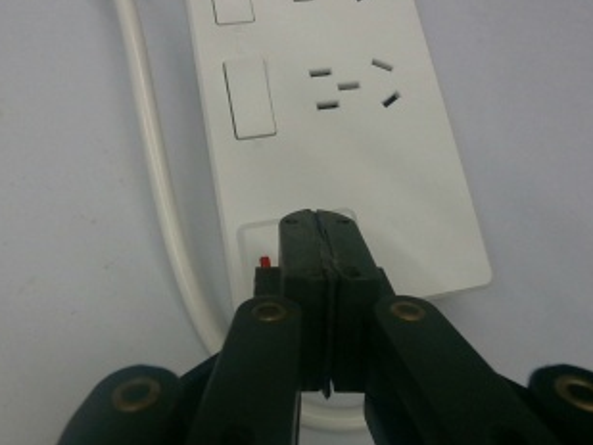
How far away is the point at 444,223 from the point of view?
0.140 m

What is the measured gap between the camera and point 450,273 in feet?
0.448

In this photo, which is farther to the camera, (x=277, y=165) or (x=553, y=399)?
(x=277, y=165)

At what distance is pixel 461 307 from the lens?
0.160 m

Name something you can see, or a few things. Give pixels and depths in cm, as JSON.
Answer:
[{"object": "strip", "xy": [352, 163], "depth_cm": 14.0}, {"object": "rocker switch", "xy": [250, 98], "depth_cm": 14.0}]

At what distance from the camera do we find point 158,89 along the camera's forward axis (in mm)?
162

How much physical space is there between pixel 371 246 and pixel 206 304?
5.8cm

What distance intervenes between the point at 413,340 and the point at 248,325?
1.04 inches

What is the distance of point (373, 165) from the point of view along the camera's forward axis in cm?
14.1

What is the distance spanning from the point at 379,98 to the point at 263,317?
10.2 centimetres

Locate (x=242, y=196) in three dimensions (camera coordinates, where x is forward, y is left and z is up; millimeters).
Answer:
(132, 17, 8)

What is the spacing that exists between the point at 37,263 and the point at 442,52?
0.184m

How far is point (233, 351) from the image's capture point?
6.3cm

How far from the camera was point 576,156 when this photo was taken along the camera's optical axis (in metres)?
0.183

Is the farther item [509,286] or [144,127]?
[509,286]

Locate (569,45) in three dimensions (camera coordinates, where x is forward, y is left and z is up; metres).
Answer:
(0.196, -0.125, 0.082)

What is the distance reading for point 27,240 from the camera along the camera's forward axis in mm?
143
